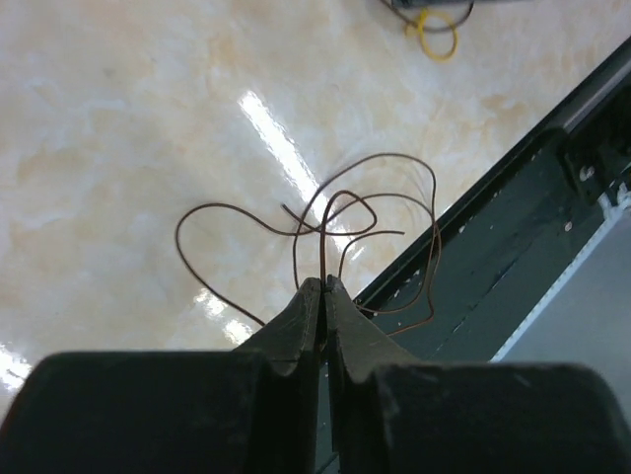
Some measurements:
Seen from the camera, the point at 508,182 lies at a depth of 33 cm.
The point at 31,83 and the point at 401,283 differ in depth, and the closer of them is the point at 31,83.
The real-world distance between the point at 90,333 and the point at 31,83 is approximately 13 cm.
The actual distance between the point at 508,182 and the point at 511,240 is close to 5 cm.
From the viewpoint of this photo, the point at 254,242 is 24 cm away.
In this image, the depth of the point at 90,333 is roughly 20 cm.
distance from the point at 254,242 to the point at 572,131 is roughly 31 cm
